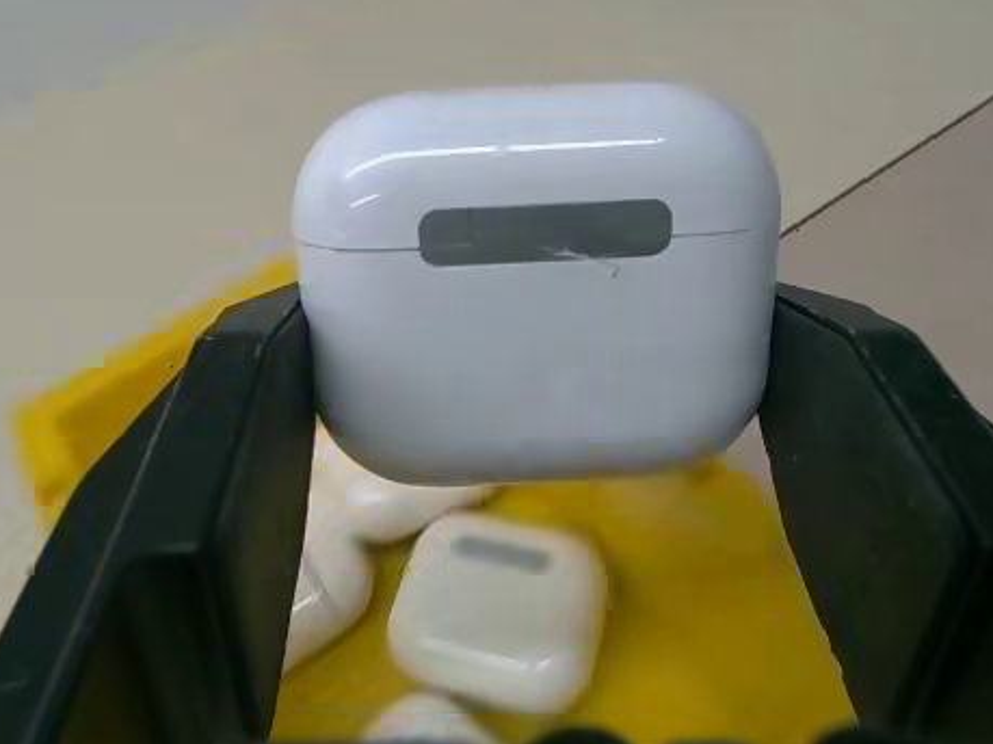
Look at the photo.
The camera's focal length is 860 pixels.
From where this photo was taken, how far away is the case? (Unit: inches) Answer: 3.3 in
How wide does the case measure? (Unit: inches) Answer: 1.9 in
